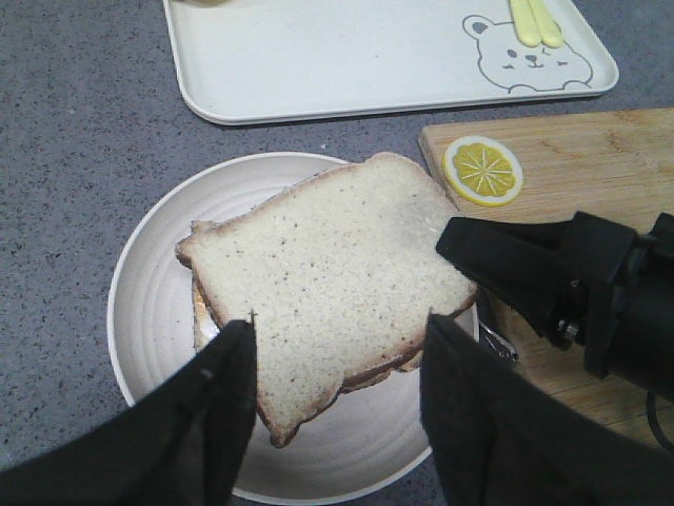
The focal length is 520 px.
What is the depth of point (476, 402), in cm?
8.7
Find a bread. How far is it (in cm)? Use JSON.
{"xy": [338, 269], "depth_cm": 25.3}
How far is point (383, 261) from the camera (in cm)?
25.7
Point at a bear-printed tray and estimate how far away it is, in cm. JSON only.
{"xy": [256, 60], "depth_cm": 39.3}
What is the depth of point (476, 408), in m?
0.087
